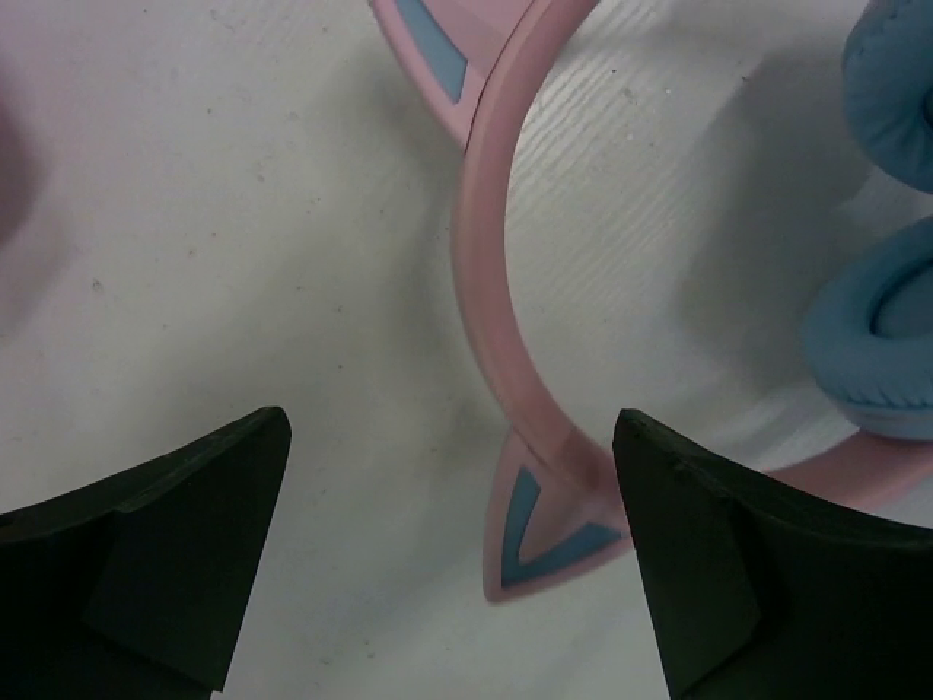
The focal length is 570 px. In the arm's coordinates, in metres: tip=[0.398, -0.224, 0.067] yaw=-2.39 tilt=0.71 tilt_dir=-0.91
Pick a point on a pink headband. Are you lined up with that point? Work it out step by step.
Pink headband: pixel (477, 57)
Going straight down, the gripper lands at: (442, 372)
Gap right in the image ~ 0.007 m
Gap up in the image ~ 0.085 m
Image right, in the arm's axes = (cos(yaw), sin(yaw)) = (cos(-2.39), sin(-2.39)) = (-0.731, -0.683)
Image up, in the arm's axes = (-sin(yaw), cos(yaw)) = (0.683, -0.731)
Move = gap right * image right + gap up * image up = 0.007 * (-0.731, -0.683) + 0.085 * (0.683, -0.731) = (0.053, -0.067) m
New position = tip + move = (0.398, -0.224) + (0.053, -0.067) = (0.451, -0.291) m
Length of the move = sqrt(0.053**2 + (-0.067)**2) = 0.085 m
Lined up (within 0.02 m)? 0.085 >= 0.02, so no
